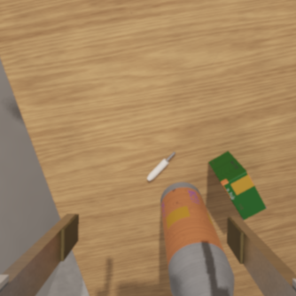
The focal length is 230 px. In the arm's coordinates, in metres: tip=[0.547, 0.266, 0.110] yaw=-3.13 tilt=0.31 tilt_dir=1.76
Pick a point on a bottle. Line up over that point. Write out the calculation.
Bottle: pixel (194, 250)
Going straight down, the gripper lands at: (148, 140)
Gap right in the image ≈ 0.045 m
Gap up in the image ≈ -0.069 m
Image right, in the arm's axes = (cos(yaw), sin(yaw)) = (cos(-3.13), sin(-3.13)) = (-1.000, -0.012)
Image up, in the arm's axes = (-sin(yaw), cos(yaw)) = (0.012, -1.000)
Move = gap right · image right + gap up · image up = 0.045 · (-1.000, -0.012) + (-0.069) · (0.012, -1.000) = (-0.046, 0.068) m
New position = tip + move = (0.547, 0.266) + (-0.046, 0.068) = (0.501, 0.334) m
Length of the move = √((-0.046)² + 0.068²) = 0.082 m
Lined up already (within 0.02 m)? 0.082 ≥ 0.02, so no
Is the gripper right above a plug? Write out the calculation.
Plug: pixel (159, 168)
Going straight down, the gripper lands at: (148, 140)
Gap right in the image ≈ 0.018 m
Gap up in the image ≈ -0.038 m
Image right, in the arm's axes = (cos(yaw), sin(yaw)) = (cos(-3.13), sin(-3.13)) = (-1.000, -0.012)
Image up, in the arm's axes = (-sin(yaw), cos(yaw)) = (0.012, -1.000)
Move = gap right · image right + gap up · image up = 0.018 · (-1.000, -0.012) + (-0.038) · (0.012, -1.000) = (-0.018, 0.038) m
New position = tip + move = (0.547, 0.266) + (-0.018, 0.038) = (0.529, 0.304) m
Length of the move = √((-0.018)² + 0.038²) = 0.042 m
Lined up (within 0.02 m)? 0.042 ≥ 0.02, so no
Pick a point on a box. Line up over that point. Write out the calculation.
Box: pixel (237, 185)
Going straight down, the gripper lands at: (148, 140)
Gap right in the image ≈ 0.110 m
Gap up in the image ≈ -0.034 m
Image right, in the arm's axes = (cos(yaw), sin(yaw)) = (cos(-3.13), sin(-3.13)) = (-1.000, -0.012)
Image up, in the arm's axes = (-sin(yaw), cos(yaw)) = (0.012, -1.000)
Move = gap right · image right + gap up · image up = 0.110 · (-1.000, -0.012) + (-0.034) · (0.012, -1.000) = (-0.110, 0.033) m
New position = tip + move = (0.547, 0.266) + (-0.110, 0.033) = (0.437, 0.299) m
Length of the move = √((-0.110)² + 0.033²) = 0.115 m
Lined up already (within 0.02 m)? 0.115 ≥ 0.02, so no
